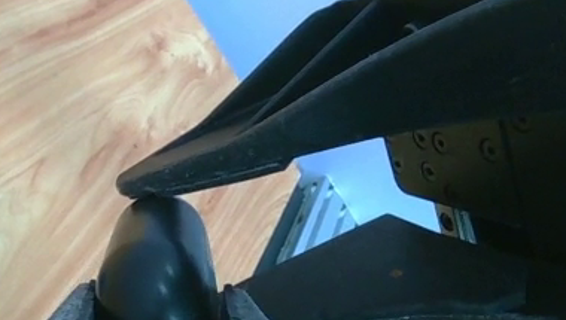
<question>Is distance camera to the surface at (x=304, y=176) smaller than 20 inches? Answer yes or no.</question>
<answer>No</answer>
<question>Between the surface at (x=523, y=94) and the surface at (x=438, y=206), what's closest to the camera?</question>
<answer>surface at (x=523, y=94)</answer>
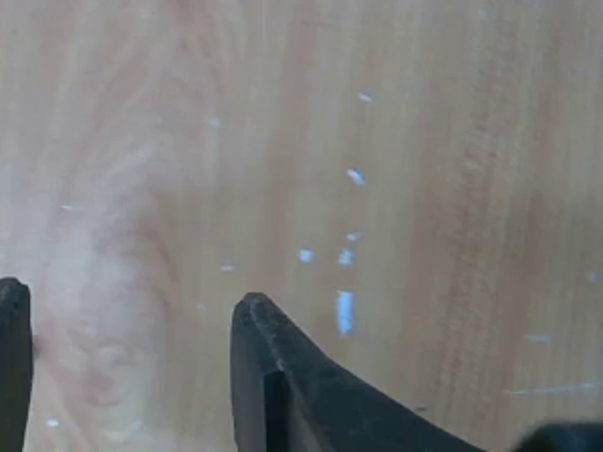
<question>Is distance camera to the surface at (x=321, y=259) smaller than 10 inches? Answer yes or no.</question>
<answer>Yes</answer>
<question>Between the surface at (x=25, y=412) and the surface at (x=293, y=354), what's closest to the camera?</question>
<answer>surface at (x=293, y=354)</answer>
